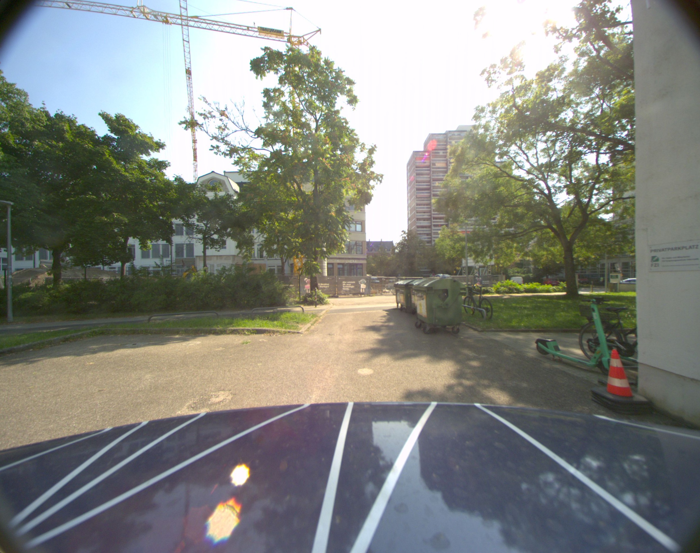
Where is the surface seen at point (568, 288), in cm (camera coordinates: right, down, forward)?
(1313, 53, 1484)

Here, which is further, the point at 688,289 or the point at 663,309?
the point at 663,309

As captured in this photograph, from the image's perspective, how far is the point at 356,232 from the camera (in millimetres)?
45242

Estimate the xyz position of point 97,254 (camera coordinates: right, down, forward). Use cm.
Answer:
(-1139, -111, 1101)

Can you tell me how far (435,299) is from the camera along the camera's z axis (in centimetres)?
618

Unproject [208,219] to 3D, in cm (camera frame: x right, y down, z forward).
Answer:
(-767, -318, 1315)

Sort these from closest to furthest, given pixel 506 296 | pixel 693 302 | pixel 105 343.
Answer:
1. pixel 693 302
2. pixel 105 343
3. pixel 506 296

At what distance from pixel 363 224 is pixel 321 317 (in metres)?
37.7

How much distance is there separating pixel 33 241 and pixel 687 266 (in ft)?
66.3

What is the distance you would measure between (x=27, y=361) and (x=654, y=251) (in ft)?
34.1

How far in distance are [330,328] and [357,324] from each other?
41.7 inches

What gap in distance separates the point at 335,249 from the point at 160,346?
26.5ft

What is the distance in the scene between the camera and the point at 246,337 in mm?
6635

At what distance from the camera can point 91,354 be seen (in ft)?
18.1

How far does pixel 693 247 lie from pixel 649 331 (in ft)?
3.03

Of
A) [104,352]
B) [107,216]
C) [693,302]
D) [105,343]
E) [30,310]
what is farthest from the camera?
[107,216]

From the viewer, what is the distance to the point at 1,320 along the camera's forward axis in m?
10.4

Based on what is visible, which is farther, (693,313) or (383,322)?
(383,322)

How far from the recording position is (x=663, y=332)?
8.22ft

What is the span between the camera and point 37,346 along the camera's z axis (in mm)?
5682

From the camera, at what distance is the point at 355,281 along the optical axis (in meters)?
23.8

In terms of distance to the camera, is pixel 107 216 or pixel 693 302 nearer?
pixel 693 302

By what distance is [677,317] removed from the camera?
2375 millimetres
